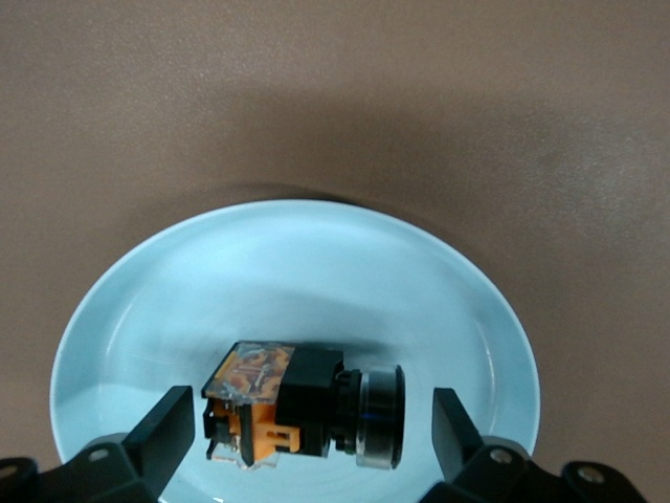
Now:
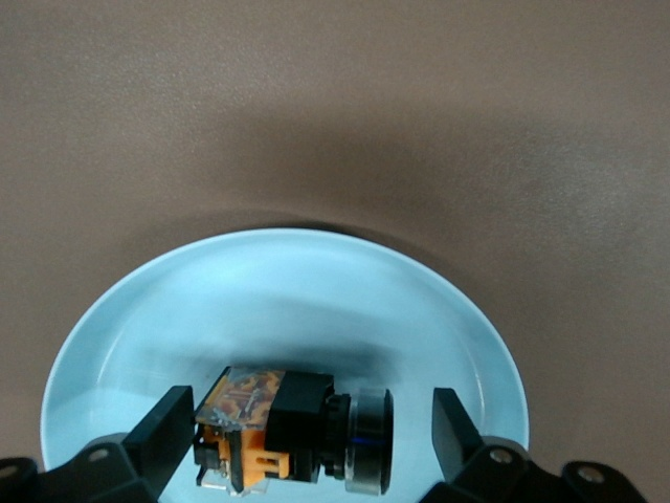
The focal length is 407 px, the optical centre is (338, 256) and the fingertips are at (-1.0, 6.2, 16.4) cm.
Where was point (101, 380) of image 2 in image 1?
[107, 365]
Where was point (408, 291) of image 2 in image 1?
[420, 267]
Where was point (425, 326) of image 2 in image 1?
[437, 302]
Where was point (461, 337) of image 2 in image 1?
[473, 314]
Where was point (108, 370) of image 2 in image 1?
[114, 353]
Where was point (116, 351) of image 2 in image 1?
[122, 332]
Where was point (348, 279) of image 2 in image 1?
[358, 253]
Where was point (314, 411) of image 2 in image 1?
[325, 386]
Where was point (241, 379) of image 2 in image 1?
[250, 355]
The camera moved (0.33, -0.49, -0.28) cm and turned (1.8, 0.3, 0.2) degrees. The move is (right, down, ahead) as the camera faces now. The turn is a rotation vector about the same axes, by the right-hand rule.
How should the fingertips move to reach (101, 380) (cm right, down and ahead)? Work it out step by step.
Match in image 1: (107, 365)
Lens distortion: small
Without the rotation = (107, 365) rotated by (-1.8, -0.3, -0.2) degrees = (102, 380)
Parallax in x = 102 - 101 = 1 px, too small to triangulate
Depth by eye ~ 15.8 cm
Right of the camera = (x - centre x) * depth / focal length = (101 - 338) * 15.8 / 407 = -9.2 cm
Down from the camera = (y - centre y) * depth / focal length = (380 - 256) * 15.8 / 407 = 4.8 cm
Offset = (right, down, depth) - fingertips = (-9.2, 4.8, 15.8) - (-1.0, 6.2, 16.4) = (-8.2, -1.4, -0.6) cm
Between the fingers? no
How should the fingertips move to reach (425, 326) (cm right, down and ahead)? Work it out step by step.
Match in image 1: (437, 302)
Lens distortion: small
Without the rotation = (437, 302) rotated by (-1.8, -0.3, -0.2) degrees = (435, 315)
Parallax in y = 315 - 326 = -11 px
Pixels from centre = 315 - 256 = 59 px
Depth = (focal length * move down - pixels from centre * move ahead) / parallax = (407 * (-0.49) - 59 * (-0.28)) / (-11) = (-199.43 - (-16.52)) / (-11) = -182.91 / (-11) = 16.6 cm
Right of the camera = (x - centre x) * depth / focal length = (425 - 338) * 16.6 / 407 = 3.5 cm
Down from the camera = (y - centre y) * depth / focal length = (326 - 256) * 16.6 / 407 = 2.9 cm
Offset = (right, down, depth) - fingertips = (3.5, 2.9, 16.6) - (-1.0, 6.2, 16.4) = (4.5, -3.3, 0.2) cm
Between the fingers? no
